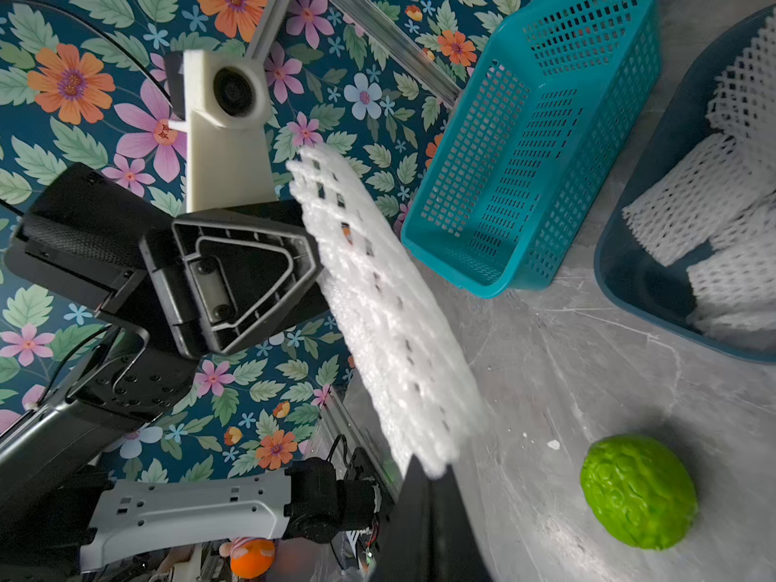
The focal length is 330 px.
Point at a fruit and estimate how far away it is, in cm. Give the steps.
Pixel: (637, 483)
Edges: (597, 517), (681, 463)
Apparent size = sqrt((681 - 597)**2 + (517 - 463)**2) = 100 px
Real size ~ 7.1 cm
Distance from the camera = focal length * real size / apparent size = 330 * 7.1 / 100 = 23.4 cm
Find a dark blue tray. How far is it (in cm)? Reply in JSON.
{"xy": [646, 287], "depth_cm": 31.1}
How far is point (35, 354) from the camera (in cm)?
52.5
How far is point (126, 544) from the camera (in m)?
0.336
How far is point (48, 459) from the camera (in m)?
0.248
